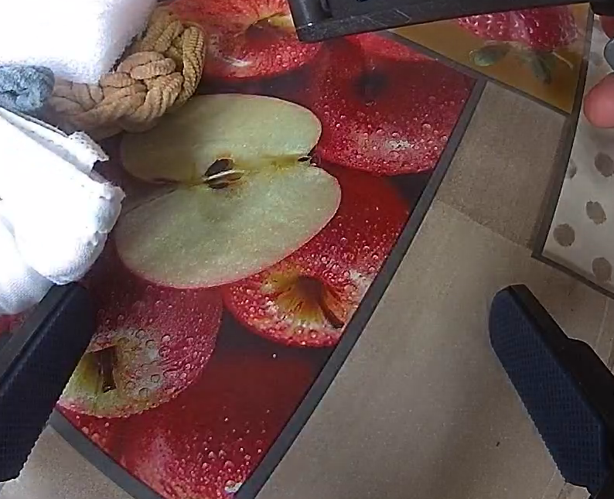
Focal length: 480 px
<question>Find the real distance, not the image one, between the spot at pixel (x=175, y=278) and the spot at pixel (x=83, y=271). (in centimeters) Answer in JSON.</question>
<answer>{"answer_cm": 2.6}</answer>
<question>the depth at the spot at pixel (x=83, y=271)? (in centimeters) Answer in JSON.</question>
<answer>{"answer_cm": 9.6}</answer>
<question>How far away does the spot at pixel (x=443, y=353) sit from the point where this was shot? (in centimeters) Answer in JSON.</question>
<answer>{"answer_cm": 11.1}</answer>
